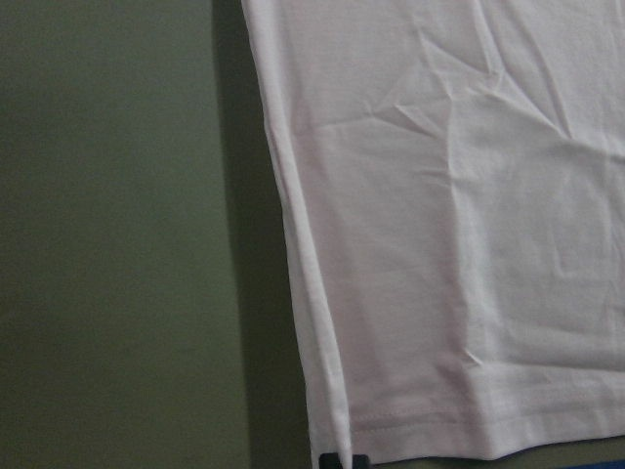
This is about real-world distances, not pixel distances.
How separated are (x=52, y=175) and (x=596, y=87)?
0.851 ft

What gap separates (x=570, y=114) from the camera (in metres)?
0.229

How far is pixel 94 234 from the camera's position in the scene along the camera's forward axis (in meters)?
0.171

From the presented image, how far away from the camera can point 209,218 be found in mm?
182

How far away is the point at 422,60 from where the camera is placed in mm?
212

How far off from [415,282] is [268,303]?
0.214ft

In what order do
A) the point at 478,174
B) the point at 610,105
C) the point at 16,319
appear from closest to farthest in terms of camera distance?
the point at 16,319
the point at 478,174
the point at 610,105

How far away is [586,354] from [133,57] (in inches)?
9.54

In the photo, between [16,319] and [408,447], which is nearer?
[16,319]

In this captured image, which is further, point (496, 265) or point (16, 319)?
point (496, 265)

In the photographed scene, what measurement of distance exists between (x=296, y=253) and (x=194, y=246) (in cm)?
4.0

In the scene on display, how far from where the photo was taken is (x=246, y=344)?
18.0 centimetres

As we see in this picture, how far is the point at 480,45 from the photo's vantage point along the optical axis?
22.1 cm

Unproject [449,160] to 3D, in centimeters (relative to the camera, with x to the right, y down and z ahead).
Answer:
(6.3, -3.5, 21.0)

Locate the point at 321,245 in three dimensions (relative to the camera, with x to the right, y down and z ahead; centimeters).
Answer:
(0.4, 0.4, 19.1)

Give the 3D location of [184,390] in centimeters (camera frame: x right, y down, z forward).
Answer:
(-4.9, 5.8, 17.2)

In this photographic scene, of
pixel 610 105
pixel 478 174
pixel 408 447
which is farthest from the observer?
pixel 610 105

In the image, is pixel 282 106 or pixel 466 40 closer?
pixel 282 106

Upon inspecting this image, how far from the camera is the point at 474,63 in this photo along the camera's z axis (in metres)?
0.218

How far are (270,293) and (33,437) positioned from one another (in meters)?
0.098

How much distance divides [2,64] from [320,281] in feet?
0.480

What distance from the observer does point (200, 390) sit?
0.174 m

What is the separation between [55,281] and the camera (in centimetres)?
16.6
